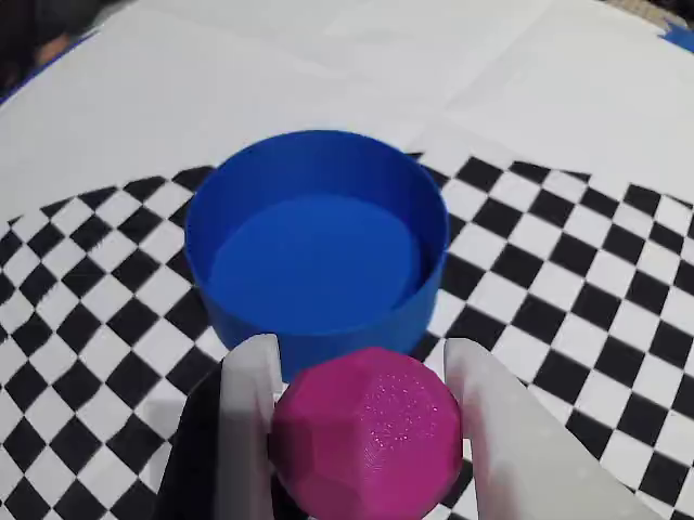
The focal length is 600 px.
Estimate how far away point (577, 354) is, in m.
0.233
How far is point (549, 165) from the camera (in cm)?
30.2
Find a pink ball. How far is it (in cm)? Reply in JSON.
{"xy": [367, 438], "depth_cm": 9.0}
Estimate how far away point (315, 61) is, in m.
0.361
